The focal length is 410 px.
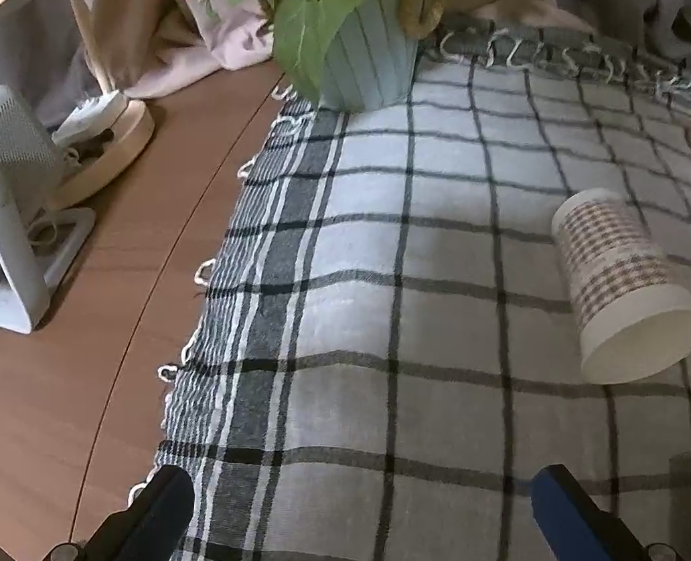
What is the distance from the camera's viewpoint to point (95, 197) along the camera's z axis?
1.284 feet

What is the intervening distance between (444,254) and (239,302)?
0.434 ft

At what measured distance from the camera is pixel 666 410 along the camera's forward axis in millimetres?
171

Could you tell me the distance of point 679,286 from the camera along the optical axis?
0.146 metres

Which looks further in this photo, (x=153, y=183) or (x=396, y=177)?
(x=153, y=183)

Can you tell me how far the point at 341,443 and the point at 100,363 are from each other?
0.191 meters

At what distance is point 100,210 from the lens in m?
0.373

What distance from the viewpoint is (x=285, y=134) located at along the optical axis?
368 millimetres

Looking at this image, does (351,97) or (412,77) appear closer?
(351,97)

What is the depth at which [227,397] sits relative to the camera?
22.1 cm

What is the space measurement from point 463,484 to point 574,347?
10.0 centimetres

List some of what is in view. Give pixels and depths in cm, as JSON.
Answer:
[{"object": "checked paper cup", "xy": [621, 286], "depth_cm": 15.7}, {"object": "sunflower vase", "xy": [367, 57], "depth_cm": 31.9}]

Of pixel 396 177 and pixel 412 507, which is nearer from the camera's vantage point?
pixel 412 507

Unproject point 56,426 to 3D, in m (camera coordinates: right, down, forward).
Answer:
(-0.216, 0.096, 0.234)

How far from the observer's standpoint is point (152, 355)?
25.2 cm

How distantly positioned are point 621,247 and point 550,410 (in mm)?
92

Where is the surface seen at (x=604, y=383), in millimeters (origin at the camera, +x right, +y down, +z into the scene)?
(140, 50, 186)

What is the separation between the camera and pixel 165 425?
218 mm
